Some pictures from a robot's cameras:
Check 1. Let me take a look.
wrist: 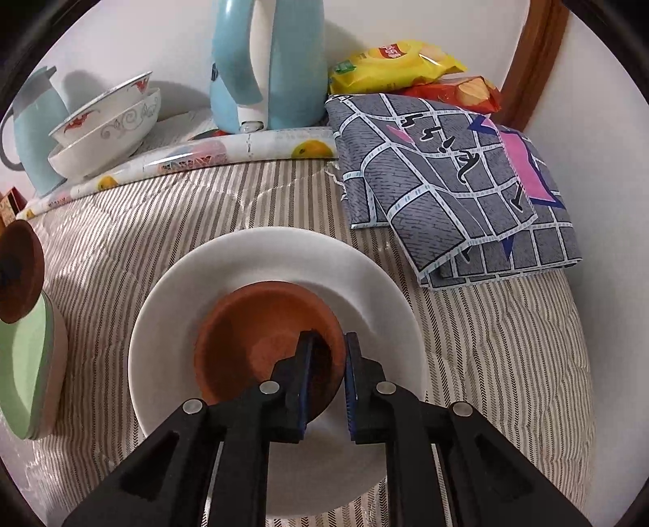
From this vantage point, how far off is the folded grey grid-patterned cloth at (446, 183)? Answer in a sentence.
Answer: The folded grey grid-patterned cloth at (446, 183) is at a depth of 168 millimeters.
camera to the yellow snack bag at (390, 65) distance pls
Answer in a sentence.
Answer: The yellow snack bag at (390, 65) lies at roughly 216 millimeters from the camera.
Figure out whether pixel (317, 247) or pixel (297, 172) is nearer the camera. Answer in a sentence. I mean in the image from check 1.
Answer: Looking at pixel (297, 172) and pixel (317, 247), what sits nearer the lens is pixel (317, 247).
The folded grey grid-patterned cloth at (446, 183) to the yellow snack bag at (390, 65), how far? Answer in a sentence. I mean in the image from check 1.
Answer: distance from the folded grey grid-patterned cloth at (446, 183) to the yellow snack bag at (390, 65) is roughly 192 millimeters
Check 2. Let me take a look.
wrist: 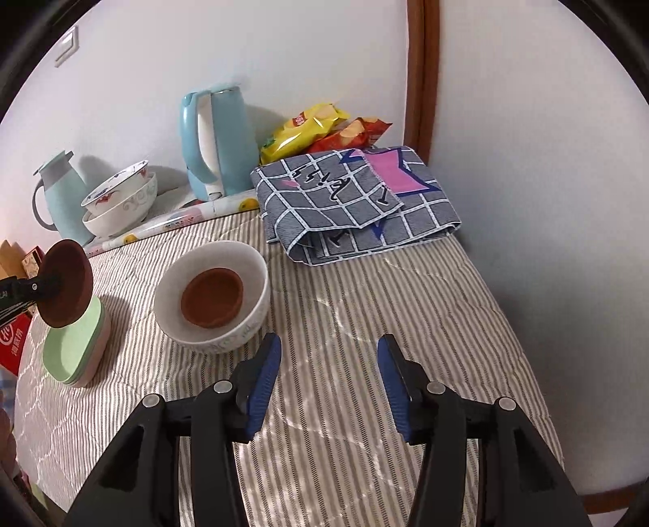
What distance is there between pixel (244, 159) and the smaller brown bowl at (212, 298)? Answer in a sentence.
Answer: The 3D distance between pixel (244, 159) and the smaller brown bowl at (212, 298) comes to 268 millimeters.
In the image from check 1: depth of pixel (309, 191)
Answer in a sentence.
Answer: Pixel (309, 191) lies at roughly 210 millimeters from the camera.
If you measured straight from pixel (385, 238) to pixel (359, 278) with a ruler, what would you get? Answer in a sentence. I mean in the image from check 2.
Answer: The direct distance between pixel (385, 238) and pixel (359, 278) works out to 72 millimeters.
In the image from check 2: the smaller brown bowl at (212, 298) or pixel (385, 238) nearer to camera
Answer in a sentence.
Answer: Of pixel (385, 238) and the smaller brown bowl at (212, 298), the one nearer the lens is the smaller brown bowl at (212, 298).
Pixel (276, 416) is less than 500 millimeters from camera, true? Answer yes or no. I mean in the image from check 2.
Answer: yes
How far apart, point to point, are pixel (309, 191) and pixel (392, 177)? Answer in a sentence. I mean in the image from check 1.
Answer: Going straight from pixel (309, 191) to pixel (392, 177) covers 87 millimeters.
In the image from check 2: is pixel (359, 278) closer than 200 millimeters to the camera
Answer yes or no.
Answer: no
